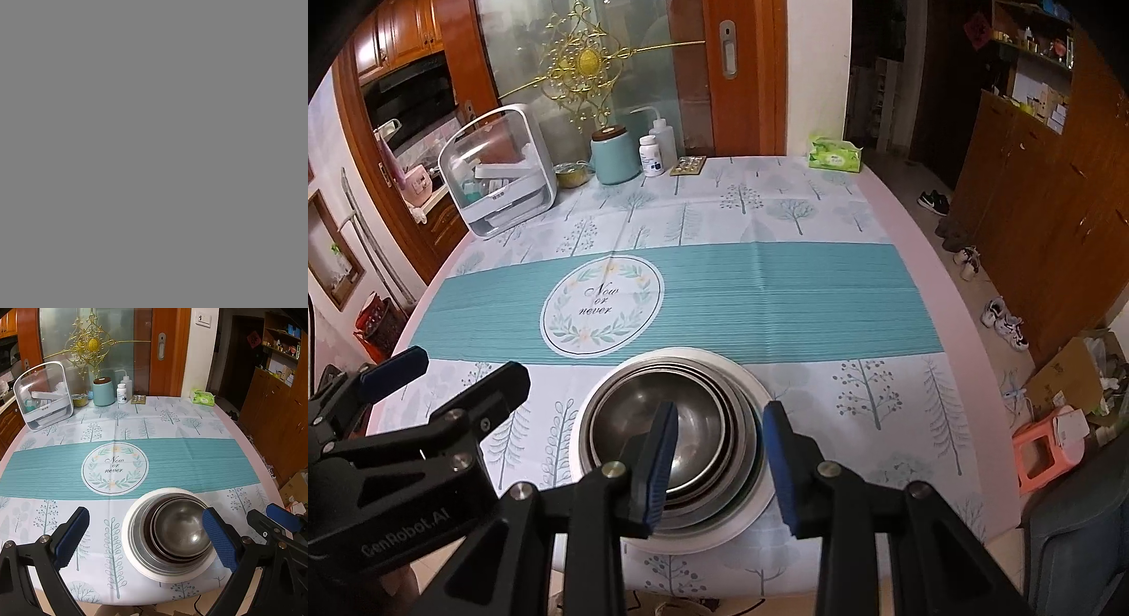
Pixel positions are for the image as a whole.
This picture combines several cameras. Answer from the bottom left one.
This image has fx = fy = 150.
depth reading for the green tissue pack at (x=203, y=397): 74.5 centimetres
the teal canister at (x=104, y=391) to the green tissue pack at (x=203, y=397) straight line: 53.8 centimetres
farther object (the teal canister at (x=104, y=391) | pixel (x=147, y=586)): the teal canister at (x=104, y=391)
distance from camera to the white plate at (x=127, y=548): 25.9 centimetres
